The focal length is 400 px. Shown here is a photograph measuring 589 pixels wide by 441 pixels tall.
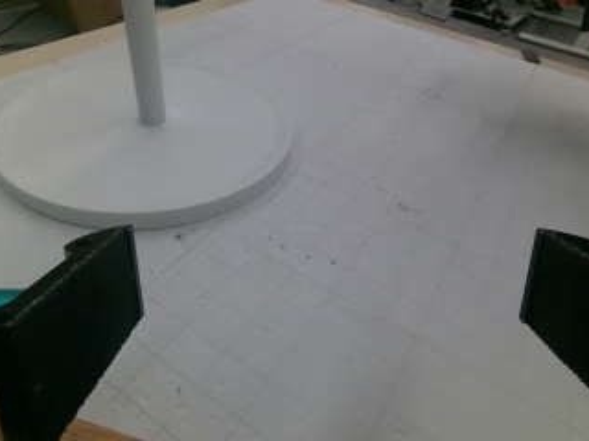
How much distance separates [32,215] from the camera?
225mm

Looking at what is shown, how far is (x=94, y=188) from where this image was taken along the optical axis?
232 millimetres

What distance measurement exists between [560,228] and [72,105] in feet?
1.178

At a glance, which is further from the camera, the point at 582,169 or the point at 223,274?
the point at 582,169

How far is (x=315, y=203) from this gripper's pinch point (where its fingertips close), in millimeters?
149

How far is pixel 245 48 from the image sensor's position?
0.436m

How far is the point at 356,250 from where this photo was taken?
235 millimetres

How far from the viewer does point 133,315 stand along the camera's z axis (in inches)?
3.47

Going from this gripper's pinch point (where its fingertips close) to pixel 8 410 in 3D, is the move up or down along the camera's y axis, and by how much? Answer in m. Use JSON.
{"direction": "down", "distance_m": 0.020}

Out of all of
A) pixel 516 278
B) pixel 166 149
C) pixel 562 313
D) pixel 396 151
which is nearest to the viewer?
pixel 562 313

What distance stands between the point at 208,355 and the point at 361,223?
0.125m

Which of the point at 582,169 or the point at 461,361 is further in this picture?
the point at 582,169

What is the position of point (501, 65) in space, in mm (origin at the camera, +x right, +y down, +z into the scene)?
(256, -193, 494)

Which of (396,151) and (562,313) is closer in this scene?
(562,313)

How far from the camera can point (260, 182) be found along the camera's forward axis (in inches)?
10.17

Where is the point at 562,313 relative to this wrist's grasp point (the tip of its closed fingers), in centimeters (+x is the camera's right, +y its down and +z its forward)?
(4.7, 1.2, -3.1)

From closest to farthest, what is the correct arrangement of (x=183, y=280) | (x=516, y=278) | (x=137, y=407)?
(x=137, y=407) → (x=183, y=280) → (x=516, y=278)

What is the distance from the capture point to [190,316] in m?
0.191

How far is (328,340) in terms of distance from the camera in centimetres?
19.0

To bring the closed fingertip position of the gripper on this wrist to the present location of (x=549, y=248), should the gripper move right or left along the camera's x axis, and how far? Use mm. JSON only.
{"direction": "right", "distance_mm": 47}

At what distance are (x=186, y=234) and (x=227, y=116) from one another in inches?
4.71

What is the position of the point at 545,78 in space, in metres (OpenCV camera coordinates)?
(0.300, -0.171, 0.476)

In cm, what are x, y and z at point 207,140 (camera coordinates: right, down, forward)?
(-6.2, -5.7, 28.2)

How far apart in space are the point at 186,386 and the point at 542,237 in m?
0.143

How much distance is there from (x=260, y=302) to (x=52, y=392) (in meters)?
0.141

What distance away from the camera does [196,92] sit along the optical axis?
1.083 feet
